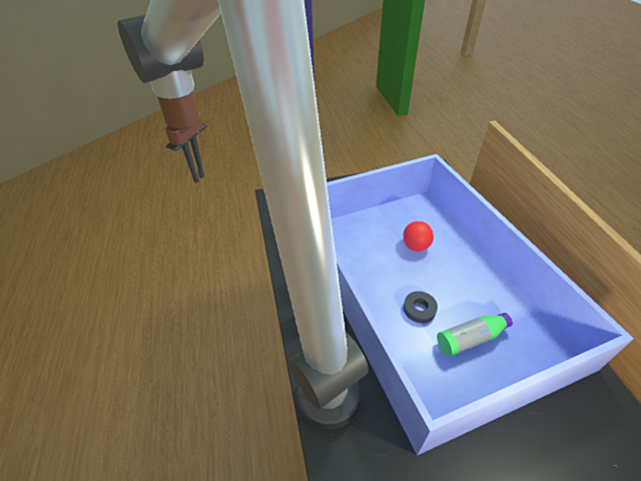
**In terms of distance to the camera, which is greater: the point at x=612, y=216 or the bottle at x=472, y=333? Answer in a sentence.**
Between the bottle at x=472, y=333 and the point at x=612, y=216, the one that lies farther from the camera is the point at x=612, y=216.

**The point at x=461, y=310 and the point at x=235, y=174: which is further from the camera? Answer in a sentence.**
Between the point at x=461, y=310 and the point at x=235, y=174, the greater distance from the camera belongs to the point at x=235, y=174.

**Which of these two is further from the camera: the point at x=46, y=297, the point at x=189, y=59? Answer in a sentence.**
Between the point at x=189, y=59 and the point at x=46, y=297, the one that lies farther from the camera is the point at x=46, y=297.

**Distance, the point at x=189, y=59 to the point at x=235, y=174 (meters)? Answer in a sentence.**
A string stretched from the point at x=189, y=59 to the point at x=235, y=174 would measure 1.802 meters.

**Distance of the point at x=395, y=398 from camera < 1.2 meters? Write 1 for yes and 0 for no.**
1

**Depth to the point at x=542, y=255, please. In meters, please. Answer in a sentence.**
The range from the camera to the point at x=542, y=255 is 0.792 meters.

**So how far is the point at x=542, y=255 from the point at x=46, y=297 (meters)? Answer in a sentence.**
The estimated distance from the point at x=46, y=297 to the point at x=542, y=255 is 1.973 meters.

